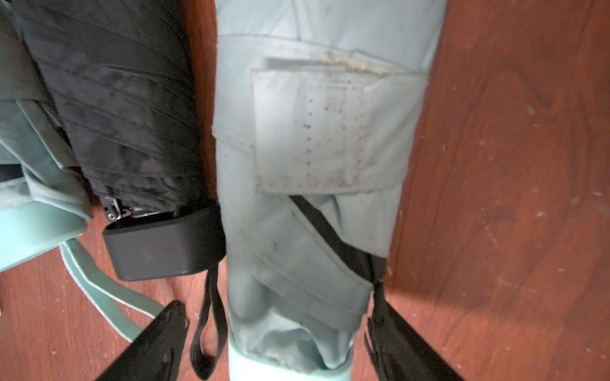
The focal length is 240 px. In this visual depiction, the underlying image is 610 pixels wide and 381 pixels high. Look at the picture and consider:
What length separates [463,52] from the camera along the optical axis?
92 millimetres

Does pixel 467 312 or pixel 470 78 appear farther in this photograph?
pixel 467 312

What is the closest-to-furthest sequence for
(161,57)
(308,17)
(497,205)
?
(308,17)
(161,57)
(497,205)

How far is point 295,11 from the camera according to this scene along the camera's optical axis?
0.197 feet

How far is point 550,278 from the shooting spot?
10.9 centimetres

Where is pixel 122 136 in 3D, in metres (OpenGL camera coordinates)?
(-0.067, 0.018, -0.081)

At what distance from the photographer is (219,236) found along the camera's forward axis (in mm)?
100

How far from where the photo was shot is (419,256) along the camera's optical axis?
4.38 inches

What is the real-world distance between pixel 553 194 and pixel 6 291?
30.6cm

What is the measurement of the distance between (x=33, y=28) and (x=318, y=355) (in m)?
0.148

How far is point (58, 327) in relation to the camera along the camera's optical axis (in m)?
0.150

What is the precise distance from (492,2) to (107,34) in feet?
0.437

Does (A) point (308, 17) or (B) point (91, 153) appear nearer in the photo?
(A) point (308, 17)

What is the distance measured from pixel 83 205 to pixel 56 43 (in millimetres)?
63

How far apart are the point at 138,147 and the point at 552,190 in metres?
0.155

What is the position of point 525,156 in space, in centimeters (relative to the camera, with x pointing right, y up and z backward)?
(8.1, 1.2, -9.9)

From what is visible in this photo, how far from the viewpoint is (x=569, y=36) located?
0.291 ft

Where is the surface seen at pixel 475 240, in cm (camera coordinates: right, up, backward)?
(6.8, -1.9, -10.7)

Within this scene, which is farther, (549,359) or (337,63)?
(549,359)

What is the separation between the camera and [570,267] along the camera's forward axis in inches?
4.22

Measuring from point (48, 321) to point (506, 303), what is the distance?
26.0cm

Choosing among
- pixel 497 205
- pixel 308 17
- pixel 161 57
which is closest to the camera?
pixel 308 17

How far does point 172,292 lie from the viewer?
0.132 metres
